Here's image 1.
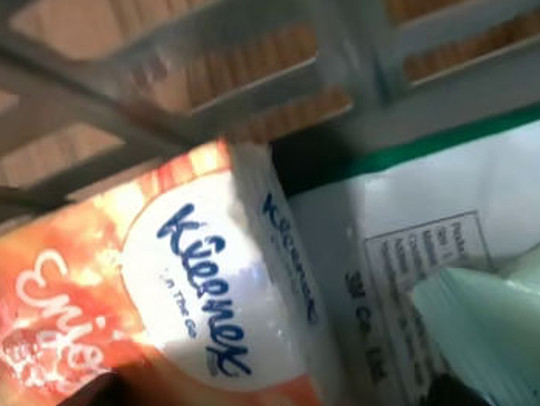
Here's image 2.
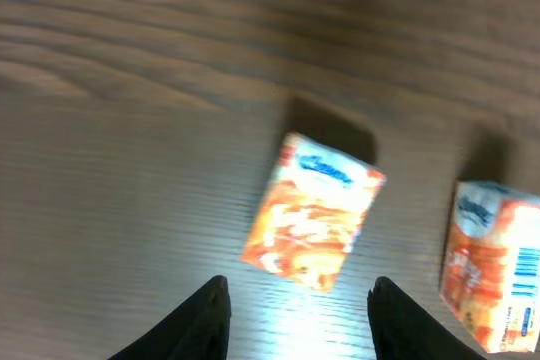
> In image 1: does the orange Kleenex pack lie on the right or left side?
Left.
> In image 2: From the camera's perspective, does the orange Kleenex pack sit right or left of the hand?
Right.
